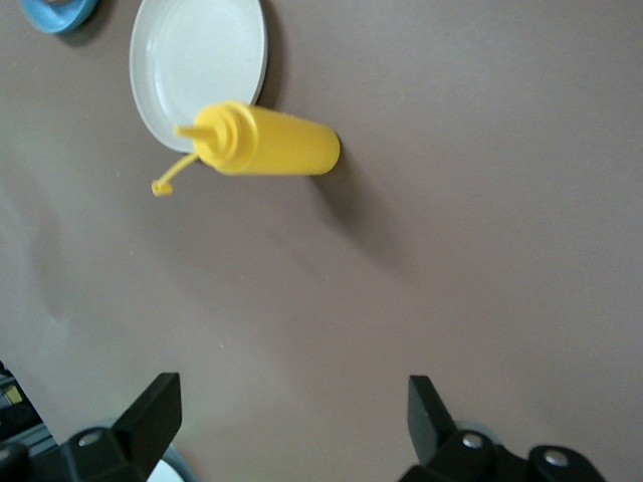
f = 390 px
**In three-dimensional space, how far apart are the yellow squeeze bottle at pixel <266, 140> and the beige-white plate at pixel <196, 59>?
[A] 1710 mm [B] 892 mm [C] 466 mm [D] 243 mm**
D

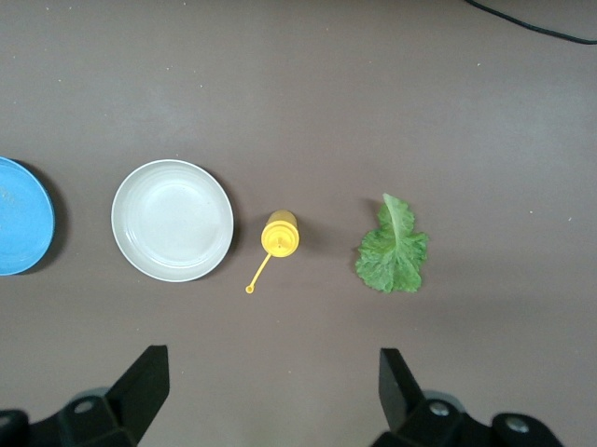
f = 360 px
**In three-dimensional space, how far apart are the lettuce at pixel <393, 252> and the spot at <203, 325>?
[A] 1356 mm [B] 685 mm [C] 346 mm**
C

